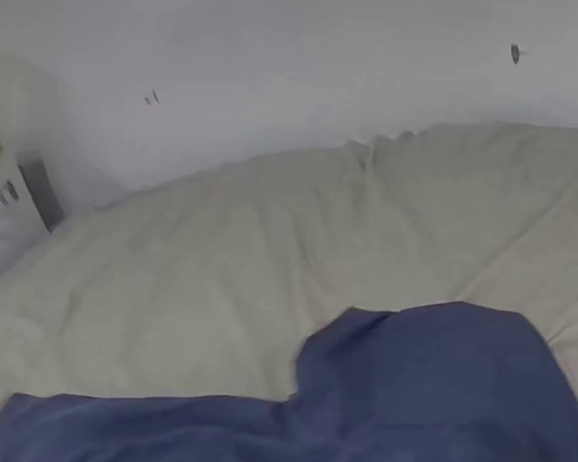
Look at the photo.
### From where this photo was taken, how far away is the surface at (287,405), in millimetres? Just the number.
271

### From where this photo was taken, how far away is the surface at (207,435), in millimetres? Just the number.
269

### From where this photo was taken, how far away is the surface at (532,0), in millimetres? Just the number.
731

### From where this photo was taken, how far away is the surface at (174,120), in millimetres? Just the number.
1201

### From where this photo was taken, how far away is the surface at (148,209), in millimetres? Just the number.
971

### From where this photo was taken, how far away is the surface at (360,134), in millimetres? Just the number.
1023

